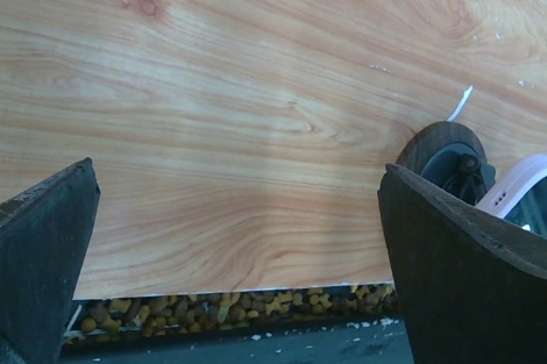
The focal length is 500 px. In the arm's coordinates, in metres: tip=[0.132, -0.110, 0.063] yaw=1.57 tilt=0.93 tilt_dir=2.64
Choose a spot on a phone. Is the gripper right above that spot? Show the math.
Phone: pixel (542, 198)
Where the gripper would land: (155, 145)
Error right in the picture: about 0.127 m
Error up in the picture: about -0.019 m
Picture right, in the arm's axes = (cos(yaw), sin(yaw)) = (cos(1.57), sin(1.57)) = (0.001, 1.000)
Picture up, in the arm's axes = (-sin(yaw), cos(yaw)) = (-1.000, 0.001)
Move = error right * picture right + error up * picture up = 0.127 * (0.001, 1.000) + (-0.019) * (-1.000, 0.001) = (0.019, 0.127) m
New position = tip + move = (0.132, -0.110) + (0.019, 0.127) = (0.151, 0.017) m
Distance to move = sqrt(0.019^2 + 0.127^2) = 0.128 m
Lined up (within 0.02 m)? 0.128 >= 0.02, so no
